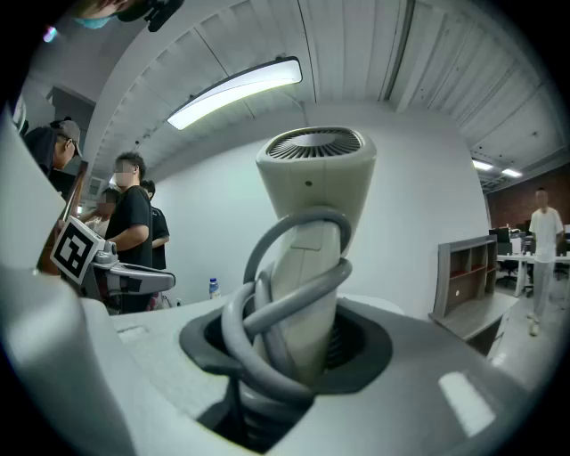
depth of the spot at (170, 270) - 150.2 centimetres
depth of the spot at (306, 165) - 6.8 centimetres
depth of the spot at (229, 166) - 137.0 centimetres
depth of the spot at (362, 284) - 94.3 centimetres
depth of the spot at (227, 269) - 125.3 centimetres
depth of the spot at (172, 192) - 162.1 centimetres
